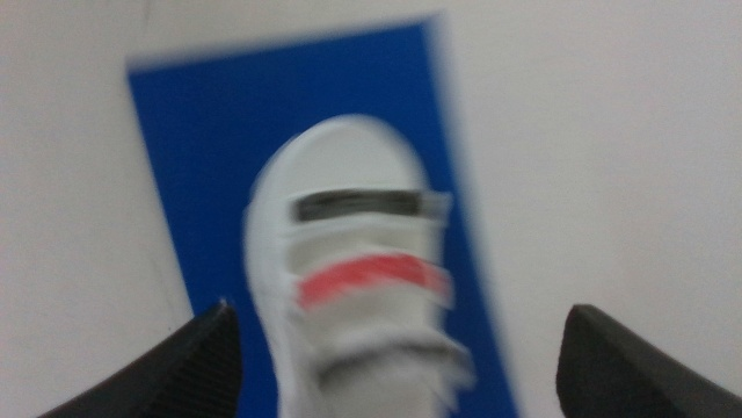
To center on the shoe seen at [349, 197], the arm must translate left.
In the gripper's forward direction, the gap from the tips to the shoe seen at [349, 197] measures 54 mm.
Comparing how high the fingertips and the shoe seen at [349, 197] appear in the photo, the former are lower.
